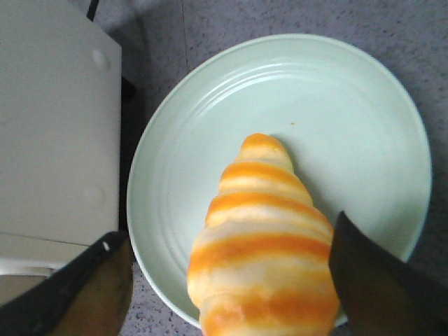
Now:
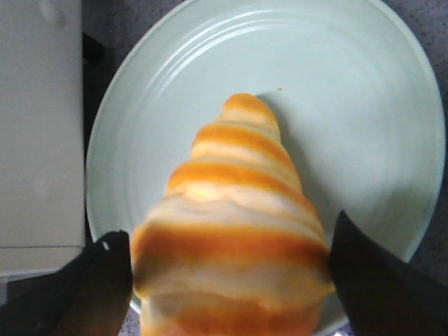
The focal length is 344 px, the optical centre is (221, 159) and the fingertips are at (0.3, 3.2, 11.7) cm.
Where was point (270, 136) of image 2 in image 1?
[283, 167]
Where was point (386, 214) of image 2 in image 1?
[388, 224]
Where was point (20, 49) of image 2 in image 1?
[76, 87]
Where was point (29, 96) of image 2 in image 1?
[81, 126]
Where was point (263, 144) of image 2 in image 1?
[278, 174]
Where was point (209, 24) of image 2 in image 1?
[231, 75]
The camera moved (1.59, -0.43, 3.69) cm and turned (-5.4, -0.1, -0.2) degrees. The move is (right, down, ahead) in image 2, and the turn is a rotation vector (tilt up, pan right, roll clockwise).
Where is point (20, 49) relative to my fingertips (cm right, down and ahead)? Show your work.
In image 1: (76, 87)
Lens distortion: small
Corrected for the turn = (76, 87) rotated by (5.4, 0.1, 0.2) degrees = (73, 52)
Shift in x = 73 - 20 = 53 px
Pixels from centre = 73 - 221 = -148 px
Depth = (focal length · move right - pixels from centre · move ahead) / shift = (344 · 1.59 - (-148) · 3.69) / 53 = (546.96 - (-546.12)) / 53 = 1093.08 / 53 = 20.6 cm
Right of the camera ≈ -11.9 cm
Down from the camera ≈ -6.5 cm
From the fingertips = (right, down, depth) - fingertips = (-11.9, -6.5, 20.6) - (0.3, 3.2, 11.7) = (-12.2, -9.7, 8.9) cm
If I closed now, would that point be between the fingertips? no
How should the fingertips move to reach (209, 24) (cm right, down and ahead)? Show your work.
In image 1: (231, 75)
Lens distortion: small
Corrected for the turn = (231, 75) rotated by (5.4, 0.1, 0.2) degrees = (232, 40)
Shift in x = 232 - 209 = 23 px
Pixels from centre = 232 - 221 = 11 px
Depth = (focal length · move right - pixels from centre · move ahead) / shift = (344 · 1.59 - 11 · 3.69) / 23 = (546.96 - 40.59) / 23 = 506.37 / 23 = 22.0 cm
Right of the camera = (x - centre x) · depth / focal length = (209 - 221) · 22.0 / 344 = -0.8 cm
Down from the camera = (y - centre y) · depth / focal length = (24 - 159) · 22.0 / 344 = -8.6 cm
From the fingertips = (right, down, depth) - fingertips = (-0.8, -8.6, 22.0) - (0.3, 3.2, 11.7) = (-1.1, -11.8, 10.3) cm
If I closed now, would that point be between the fingertips? no
